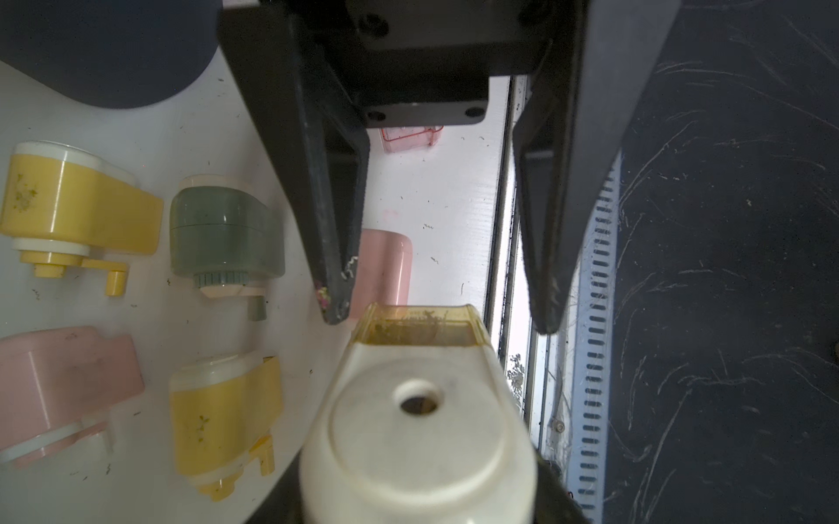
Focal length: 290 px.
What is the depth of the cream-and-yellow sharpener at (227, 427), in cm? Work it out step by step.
True size ≈ 8.5 cm
Edge pixels: (221, 355), (233, 488)
Size in pixels = √((233 - 221)² + (488 - 355)²) = 134 px
Depth = focal length × true size / size in pixels = 290 × 8.5 / 134 = 18.4 cm
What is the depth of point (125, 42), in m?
0.23
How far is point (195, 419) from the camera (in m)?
0.18
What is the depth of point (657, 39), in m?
0.06
